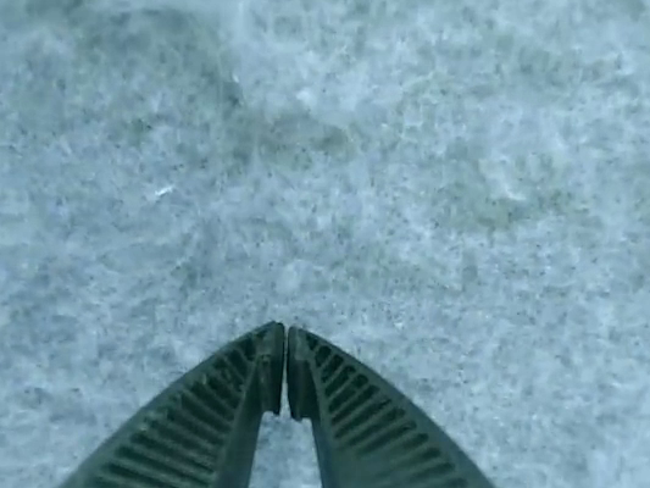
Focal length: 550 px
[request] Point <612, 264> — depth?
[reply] Depth: 0.135m.
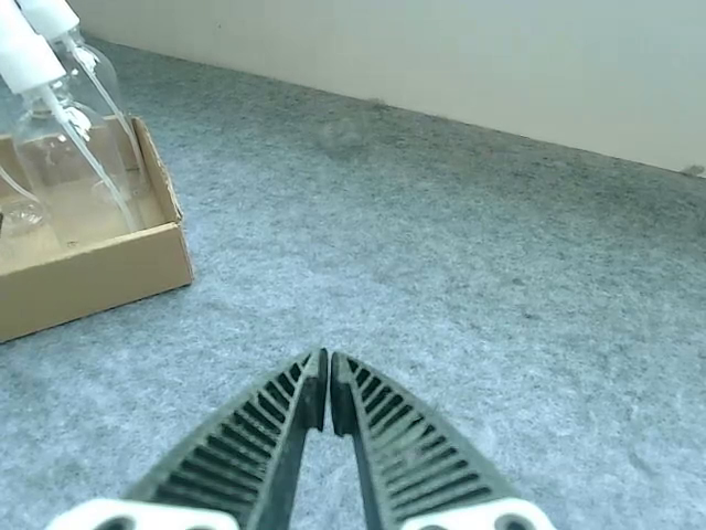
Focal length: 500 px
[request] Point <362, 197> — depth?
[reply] Depth: 0.349m.
